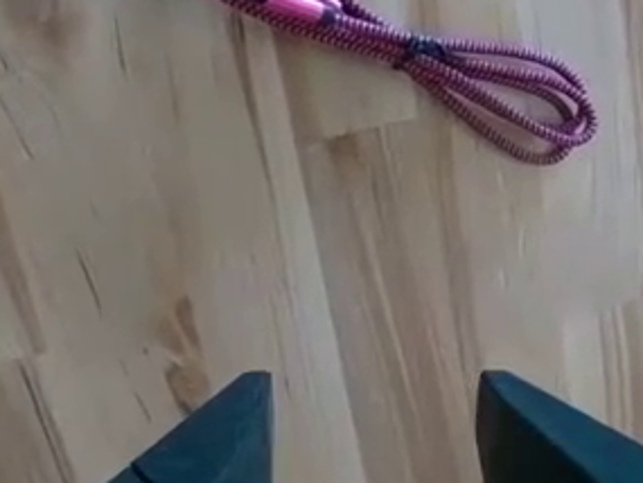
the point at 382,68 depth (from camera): 0.241 m
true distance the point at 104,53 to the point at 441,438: 0.173 m
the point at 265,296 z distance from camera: 0.236 m
